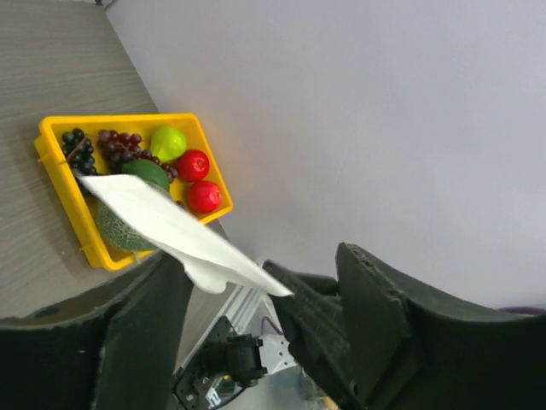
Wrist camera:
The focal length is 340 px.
Question: In three-dimensional space, how far apart are the spot at <490, 64> and the spot at <387, 90>?
Answer: As the crow flies, the spot at <490, 64> to the spot at <387, 90> is 17.3 cm.

Question: the depth at the spot at <256, 309>?
Answer: In this image, the depth of the spot at <256, 309> is roughly 87.9 cm.

Question: Which is closer to the camera if you compare the spot at <11, 264> and the spot at <490, 64>?
Answer: In the comparison between the spot at <11, 264> and the spot at <490, 64>, the closer to the camera is the spot at <11, 264>.

Question: For this image, is the camera closer to the spot at <415, 325> or not, when compared with the spot at <283, 286>?
Answer: yes

Question: In this picture, how far from the camera is the spot at <52, 68>?
Answer: From the viewpoint of this photo, the spot at <52, 68> is 58.2 cm away.

